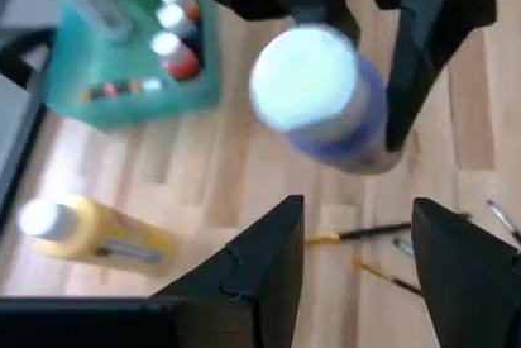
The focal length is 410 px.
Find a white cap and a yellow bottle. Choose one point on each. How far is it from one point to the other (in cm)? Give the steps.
White cap: at (48, 218), depth ≈ 28.3 cm
Yellow bottle: at (82, 230), depth ≈ 30.3 cm
Gap in the image plane ≈ 1.8 cm
Depth gap = 30.3 - 28.3 = 2.0 cm
Distance = sqrt(gap in the image plane^2 + depth gap^2) = sqrt(1.8^2 + 2.0^2) = 2.7 cm
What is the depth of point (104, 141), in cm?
49.5
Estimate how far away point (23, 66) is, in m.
0.540
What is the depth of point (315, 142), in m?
0.106
